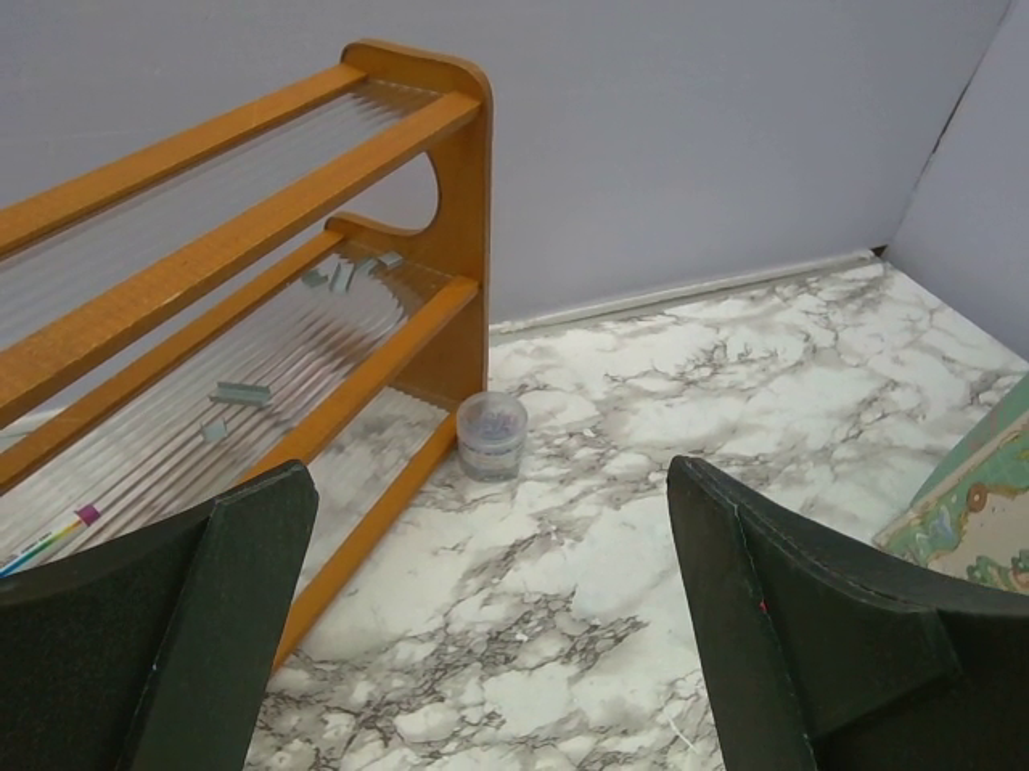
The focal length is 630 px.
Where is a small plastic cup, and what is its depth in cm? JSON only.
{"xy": [491, 434], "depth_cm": 50.6}
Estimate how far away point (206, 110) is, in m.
0.453
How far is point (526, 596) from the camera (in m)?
0.460
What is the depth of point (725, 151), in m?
0.658
